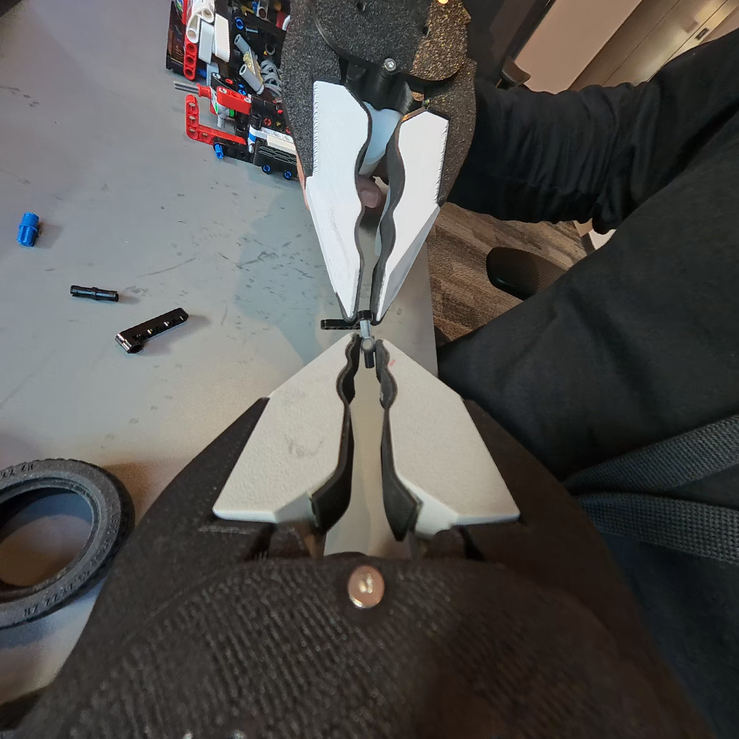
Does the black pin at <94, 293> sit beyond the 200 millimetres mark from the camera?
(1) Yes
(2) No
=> 2
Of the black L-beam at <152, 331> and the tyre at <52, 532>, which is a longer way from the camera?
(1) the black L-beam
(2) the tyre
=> 1
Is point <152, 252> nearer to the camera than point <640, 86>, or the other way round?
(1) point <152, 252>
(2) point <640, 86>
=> 1
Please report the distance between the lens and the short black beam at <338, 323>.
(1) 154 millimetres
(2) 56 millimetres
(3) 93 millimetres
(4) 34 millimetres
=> 1
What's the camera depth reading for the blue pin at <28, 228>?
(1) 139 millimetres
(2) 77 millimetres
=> 1
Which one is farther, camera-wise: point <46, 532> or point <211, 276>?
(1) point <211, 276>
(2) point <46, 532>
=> 1
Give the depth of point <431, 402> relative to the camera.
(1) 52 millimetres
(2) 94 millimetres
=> 2
